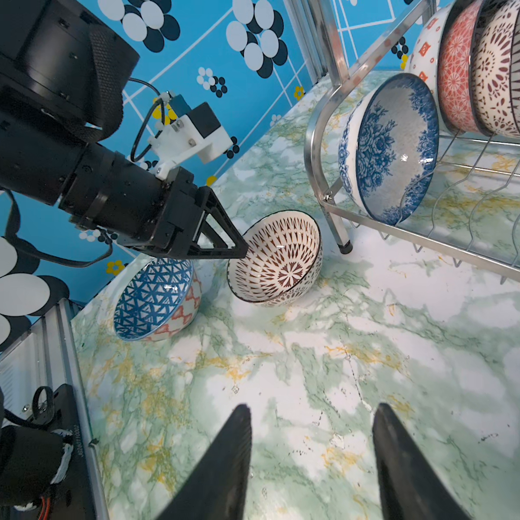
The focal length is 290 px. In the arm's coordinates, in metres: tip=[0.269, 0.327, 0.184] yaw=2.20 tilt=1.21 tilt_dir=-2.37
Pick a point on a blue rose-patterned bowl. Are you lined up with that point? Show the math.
Blue rose-patterned bowl: at (387, 154)
Where the gripper would land if lowered straight down: (386, 480)
Offset right in the picture: about 0.060 m
Offset up in the picture: about 0.252 m
Picture right, in the arm's axes = (cos(yaw), sin(yaw)) = (cos(2.20), sin(2.20)) = (-0.589, 0.808)
Picture up, in the arm's axes = (-sin(yaw), cos(yaw)) = (-0.808, -0.589)
Move = offset right * picture right + offset up * picture up = 0.060 * (-0.589, 0.808) + 0.252 * (-0.808, -0.589) = (-0.239, -0.100) m
Target = tip + move = (0.269, 0.327) + (-0.239, -0.100) = (0.030, 0.227) m
Distance to move = sqrt((-0.239)^2 + (-0.100)^2) = 0.259 m
Lined up (within 0.02 m)? 0.259 >= 0.02, so no
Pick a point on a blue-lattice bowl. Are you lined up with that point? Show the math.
Blue-lattice bowl: at (159, 302)
Where the gripper would land if lowered straight down: (386, 480)
Offset right in the picture: about -0.278 m
Offset up in the picture: about 0.197 m
Picture right, in the arm's axes = (cos(yaw), sin(yaw)) = (cos(2.20), sin(2.20)) = (-0.589, 0.808)
Picture up, in the arm's axes = (-sin(yaw), cos(yaw)) = (-0.808, -0.589)
Move = offset right * picture right + offset up * picture up = -0.278 * (-0.589, 0.808) + 0.197 * (-0.808, -0.589) = (0.005, -0.341) m
Target = tip + move = (0.269, 0.327) + (0.005, -0.341) = (0.274, -0.014) m
Distance to move = sqrt(0.005^2 + (-0.341)^2) = 0.341 m
Lined up (within 0.02 m)? 0.341 >= 0.02, so no
